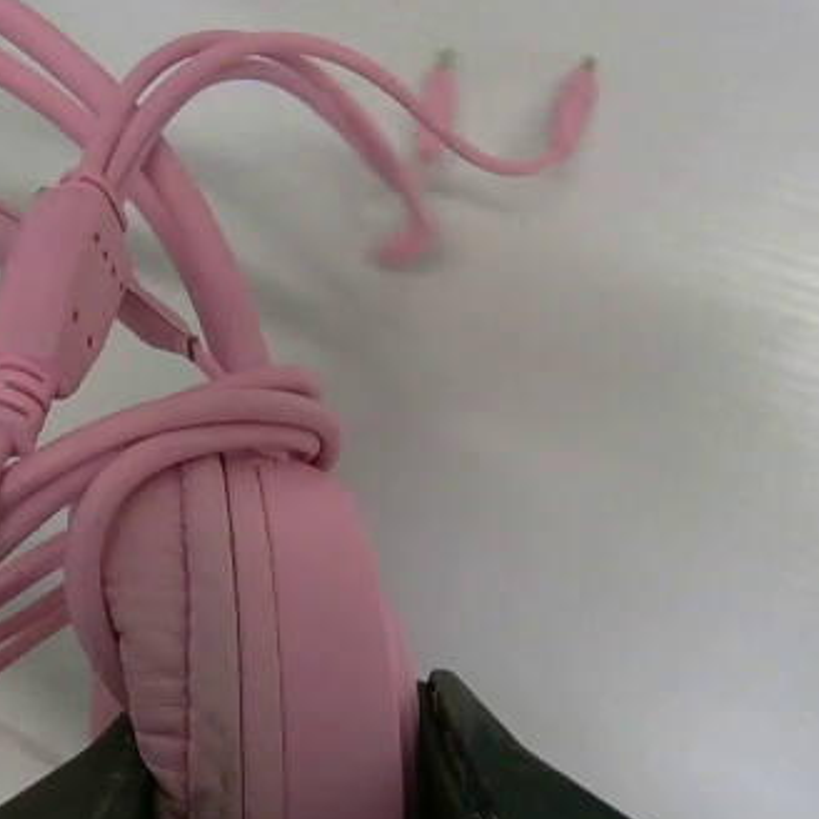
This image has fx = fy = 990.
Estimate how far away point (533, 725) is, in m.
0.286
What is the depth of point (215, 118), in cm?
29.1
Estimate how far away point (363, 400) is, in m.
0.288
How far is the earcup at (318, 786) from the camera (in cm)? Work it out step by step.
Actual size ≈ 2.7 cm
Endpoints: (159, 806), (411, 775)
Size in pixels = √((411 - 159)² + (806 - 775)²) = 254 px
Distance = focal length × actual size / size in pixels = 990 × 2.7 / 254 = 10.5 cm
